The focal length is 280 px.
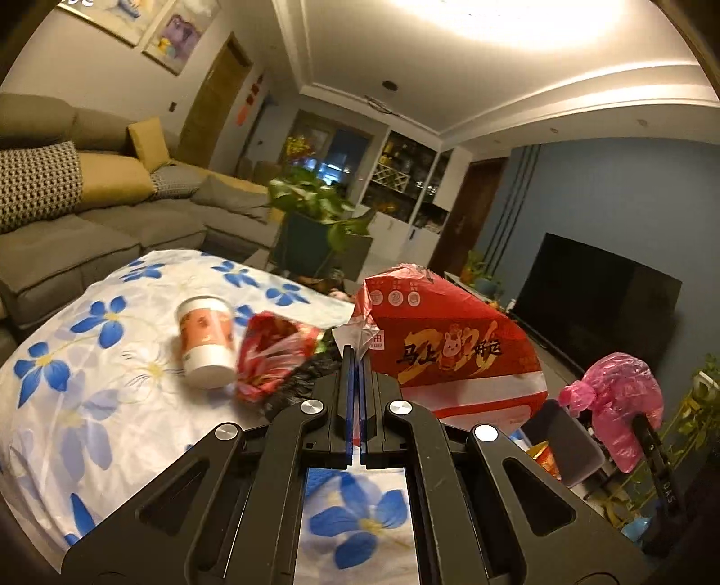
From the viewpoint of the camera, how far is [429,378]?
153mm

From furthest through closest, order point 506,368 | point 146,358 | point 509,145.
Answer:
point 509,145
point 146,358
point 506,368

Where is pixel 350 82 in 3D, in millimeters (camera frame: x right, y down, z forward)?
(-101, -3271, 3473)

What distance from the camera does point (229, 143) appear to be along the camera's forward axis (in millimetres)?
3228

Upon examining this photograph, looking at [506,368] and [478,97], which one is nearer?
[506,368]

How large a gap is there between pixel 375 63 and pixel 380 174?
7.464 ft

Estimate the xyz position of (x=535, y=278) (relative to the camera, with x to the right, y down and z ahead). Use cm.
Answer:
(157.0, -7.8, 204.5)

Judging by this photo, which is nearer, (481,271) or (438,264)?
(481,271)

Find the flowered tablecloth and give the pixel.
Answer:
(89, 395)

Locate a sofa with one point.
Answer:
(67,216)

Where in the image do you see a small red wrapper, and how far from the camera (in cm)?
(275, 356), 26.4 cm

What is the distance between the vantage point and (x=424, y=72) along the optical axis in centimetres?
250.1

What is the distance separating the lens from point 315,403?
0.081 metres

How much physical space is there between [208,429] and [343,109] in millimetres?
5389

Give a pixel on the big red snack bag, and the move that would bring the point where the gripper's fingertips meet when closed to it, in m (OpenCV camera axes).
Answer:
(450, 356), offset (0.057, 0.007, 0.026)

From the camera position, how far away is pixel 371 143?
461.1cm

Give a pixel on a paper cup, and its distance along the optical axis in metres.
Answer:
(204, 341), 0.240 metres

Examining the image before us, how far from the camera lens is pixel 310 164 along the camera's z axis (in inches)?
184.74

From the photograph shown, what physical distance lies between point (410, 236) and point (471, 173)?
5.391 ft

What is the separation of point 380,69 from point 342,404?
4044mm

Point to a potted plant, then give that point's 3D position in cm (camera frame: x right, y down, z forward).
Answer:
(319, 216), at (-9.2, -17.3, 64.7)

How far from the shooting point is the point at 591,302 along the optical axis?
1.417 m

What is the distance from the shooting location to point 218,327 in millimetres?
261
